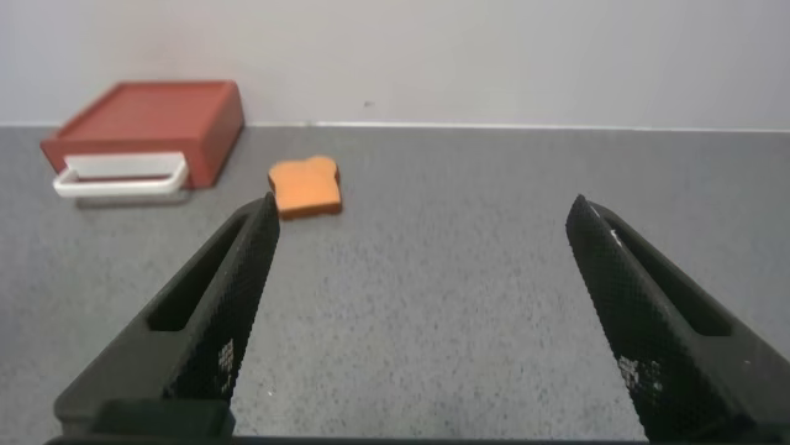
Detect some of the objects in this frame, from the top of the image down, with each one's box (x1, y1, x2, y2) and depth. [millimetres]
red box with handle: [41, 80, 243, 197], 507 mm
orange toy bread slice: [268, 156, 342, 220], 529 mm

